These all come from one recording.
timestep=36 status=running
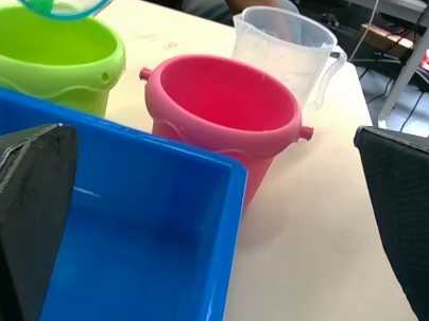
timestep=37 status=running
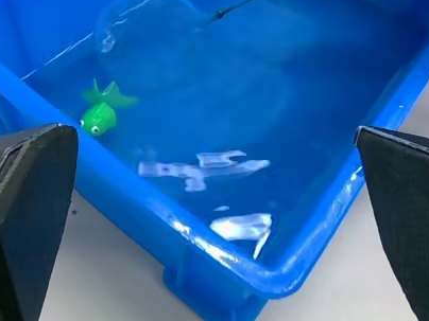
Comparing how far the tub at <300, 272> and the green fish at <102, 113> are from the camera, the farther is the green fish.
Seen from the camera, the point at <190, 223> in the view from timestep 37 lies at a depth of 5.8 inches.
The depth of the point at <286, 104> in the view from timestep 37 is 10.5 inches.
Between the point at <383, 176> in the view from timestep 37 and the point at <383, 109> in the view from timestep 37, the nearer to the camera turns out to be the point at <383, 176> in the view from timestep 37.
